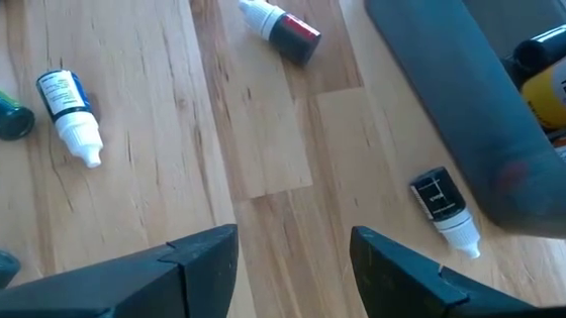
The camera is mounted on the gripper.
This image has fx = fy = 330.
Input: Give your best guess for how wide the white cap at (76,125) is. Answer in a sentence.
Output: The breadth of the white cap at (76,125) is about 16 millimetres.
